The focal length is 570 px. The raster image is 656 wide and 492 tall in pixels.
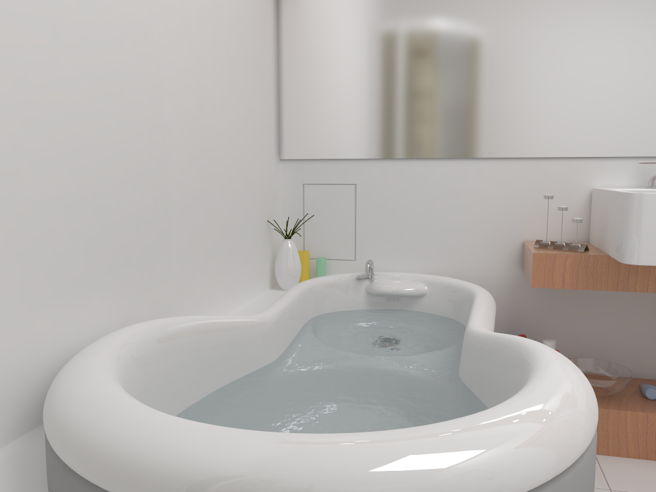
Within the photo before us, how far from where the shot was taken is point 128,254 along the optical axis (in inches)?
55.3

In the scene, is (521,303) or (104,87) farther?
(521,303)

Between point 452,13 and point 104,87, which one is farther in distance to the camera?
point 452,13

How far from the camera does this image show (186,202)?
5.52ft

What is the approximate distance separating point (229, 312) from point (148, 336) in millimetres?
775

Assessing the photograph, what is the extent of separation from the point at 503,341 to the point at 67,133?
1047 millimetres

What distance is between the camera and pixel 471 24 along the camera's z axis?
2243 millimetres

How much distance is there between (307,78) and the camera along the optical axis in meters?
2.43

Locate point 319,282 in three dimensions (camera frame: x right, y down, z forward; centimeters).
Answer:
(-3, 14, 223)

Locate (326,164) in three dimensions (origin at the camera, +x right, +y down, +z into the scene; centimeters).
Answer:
(-1, -35, 246)

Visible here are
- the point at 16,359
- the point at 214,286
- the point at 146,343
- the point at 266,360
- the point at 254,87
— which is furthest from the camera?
the point at 254,87

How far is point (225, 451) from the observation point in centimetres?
69

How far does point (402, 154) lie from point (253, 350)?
1157mm

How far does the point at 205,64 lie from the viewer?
178 cm

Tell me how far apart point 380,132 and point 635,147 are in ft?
3.20

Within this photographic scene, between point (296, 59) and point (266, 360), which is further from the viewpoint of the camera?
point (296, 59)

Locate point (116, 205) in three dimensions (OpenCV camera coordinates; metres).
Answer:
(-0.50, -0.10, 1.35)

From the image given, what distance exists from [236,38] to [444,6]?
33.8 inches

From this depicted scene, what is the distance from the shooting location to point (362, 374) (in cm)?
156

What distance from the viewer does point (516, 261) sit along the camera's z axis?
2324 mm

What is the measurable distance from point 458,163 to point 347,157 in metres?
0.46

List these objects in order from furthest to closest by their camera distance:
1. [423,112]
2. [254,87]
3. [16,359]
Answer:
[423,112] > [254,87] > [16,359]

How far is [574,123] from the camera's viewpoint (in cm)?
220
